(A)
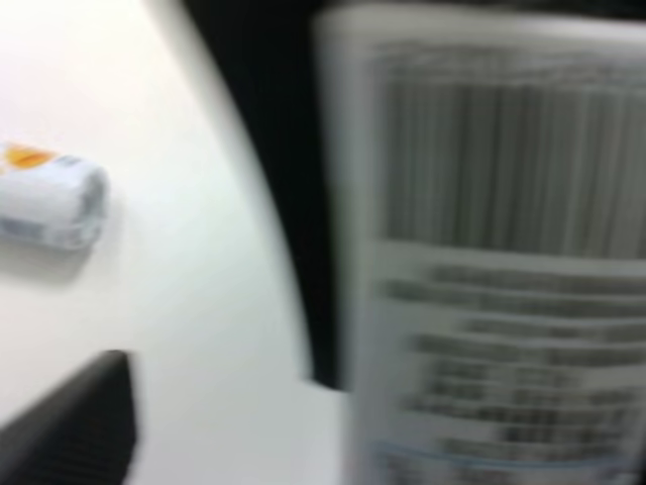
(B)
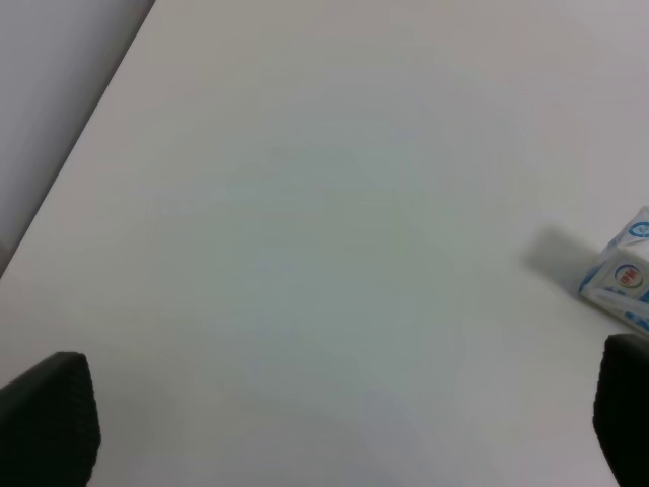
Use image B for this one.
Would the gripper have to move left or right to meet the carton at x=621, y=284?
Right
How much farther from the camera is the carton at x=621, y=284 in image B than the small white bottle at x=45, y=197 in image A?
76 mm
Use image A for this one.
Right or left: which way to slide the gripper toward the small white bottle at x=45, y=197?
Left
